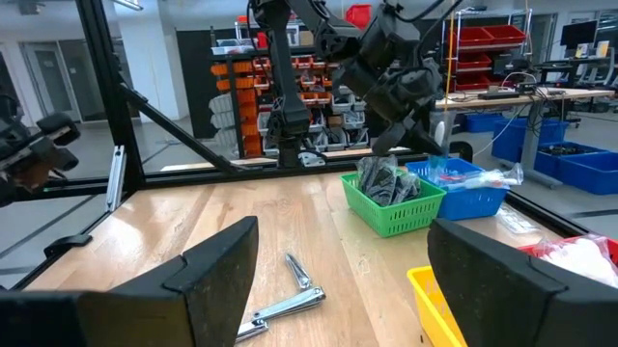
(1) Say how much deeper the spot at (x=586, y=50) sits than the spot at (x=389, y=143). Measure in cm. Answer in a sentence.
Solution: How much farther the spot at (x=586, y=50) is than the spot at (x=389, y=143) from the camera: 393.2 cm.
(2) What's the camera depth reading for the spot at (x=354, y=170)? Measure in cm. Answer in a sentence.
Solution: The z-distance from the camera to the spot at (x=354, y=170) is 75.5 cm.
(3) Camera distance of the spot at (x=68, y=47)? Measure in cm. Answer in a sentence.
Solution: The distance between the lens and the spot at (x=68, y=47) is 426.3 cm.
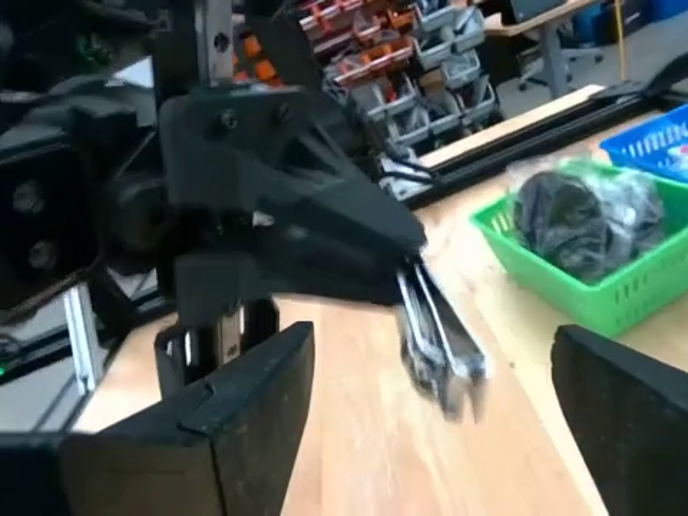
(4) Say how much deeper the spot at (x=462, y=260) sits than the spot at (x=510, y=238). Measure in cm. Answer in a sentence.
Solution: How much farther the spot at (x=462, y=260) is than the spot at (x=510, y=238) from the camera: 7.7 cm.
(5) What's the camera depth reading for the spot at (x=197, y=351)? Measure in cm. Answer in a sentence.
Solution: The z-distance from the camera to the spot at (x=197, y=351) is 17.4 cm.
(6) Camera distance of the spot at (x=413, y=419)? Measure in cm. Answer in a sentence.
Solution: The distance between the lens and the spot at (x=413, y=419) is 30.5 cm.
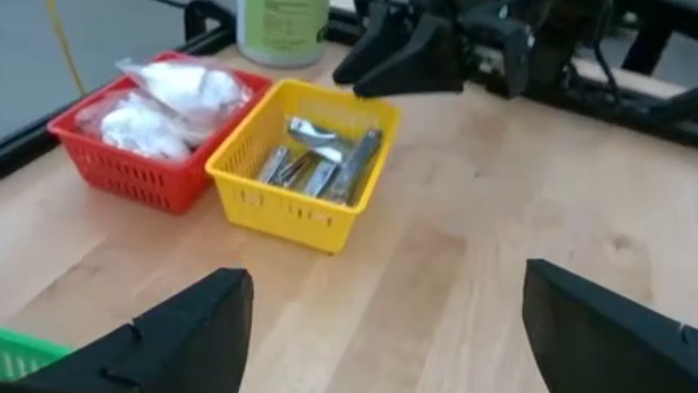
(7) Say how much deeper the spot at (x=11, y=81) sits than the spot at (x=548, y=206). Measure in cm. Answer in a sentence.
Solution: How much farther the spot at (x=11, y=81) is than the spot at (x=548, y=206) from the camera: 164.8 cm.
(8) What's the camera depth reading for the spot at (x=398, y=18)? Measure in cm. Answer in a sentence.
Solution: The z-distance from the camera to the spot at (x=398, y=18) is 39.6 cm.
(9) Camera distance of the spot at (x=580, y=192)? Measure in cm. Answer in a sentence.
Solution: The distance between the lens and the spot at (x=580, y=192) is 48.1 cm.
